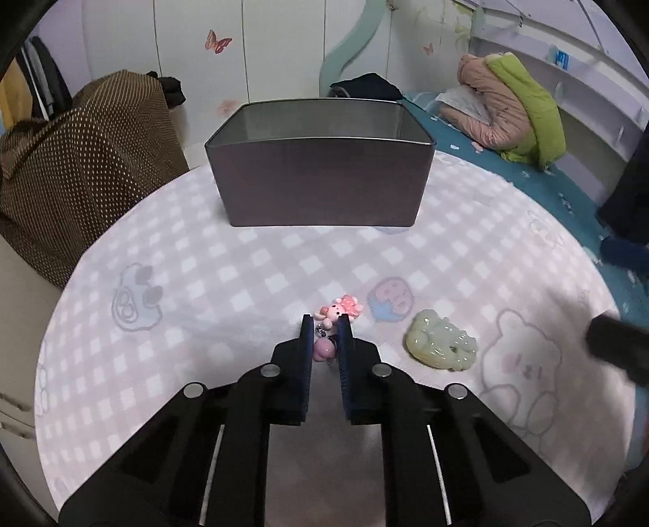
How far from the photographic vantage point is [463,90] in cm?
93.4

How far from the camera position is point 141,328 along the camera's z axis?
12.5 cm

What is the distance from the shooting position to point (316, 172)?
143 millimetres

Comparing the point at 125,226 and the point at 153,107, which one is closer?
the point at 125,226

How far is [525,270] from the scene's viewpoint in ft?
0.49

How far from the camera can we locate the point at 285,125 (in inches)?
7.94

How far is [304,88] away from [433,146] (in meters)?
1.25

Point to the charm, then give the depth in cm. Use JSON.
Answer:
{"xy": [339, 312], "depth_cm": 12.8}

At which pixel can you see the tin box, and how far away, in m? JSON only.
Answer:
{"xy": [321, 183], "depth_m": 0.150}

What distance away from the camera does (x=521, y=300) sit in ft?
0.44

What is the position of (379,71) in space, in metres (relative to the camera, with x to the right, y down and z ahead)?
(0.309, -1.074, 1.092)

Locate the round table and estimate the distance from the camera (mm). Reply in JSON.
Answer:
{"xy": [195, 284], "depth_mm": 148}

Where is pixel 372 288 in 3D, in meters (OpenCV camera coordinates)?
(0.028, 0.016, 0.146)

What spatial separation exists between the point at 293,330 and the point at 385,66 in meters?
1.53

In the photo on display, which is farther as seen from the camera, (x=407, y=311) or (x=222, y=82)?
(x=222, y=82)

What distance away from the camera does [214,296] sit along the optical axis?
0.14m

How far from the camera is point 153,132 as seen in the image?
20.23 inches

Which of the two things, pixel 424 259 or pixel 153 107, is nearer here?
pixel 424 259

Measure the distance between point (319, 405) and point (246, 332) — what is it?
0.06 metres

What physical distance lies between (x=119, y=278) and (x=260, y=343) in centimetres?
13.6
